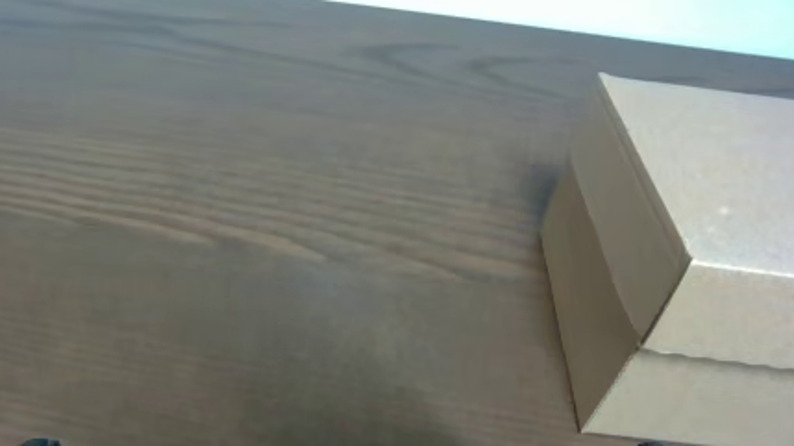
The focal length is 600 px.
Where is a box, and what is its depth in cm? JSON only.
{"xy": [737, 223], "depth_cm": 20.1}
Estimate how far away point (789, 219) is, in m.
0.205
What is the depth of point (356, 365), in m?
0.277
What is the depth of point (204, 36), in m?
0.504
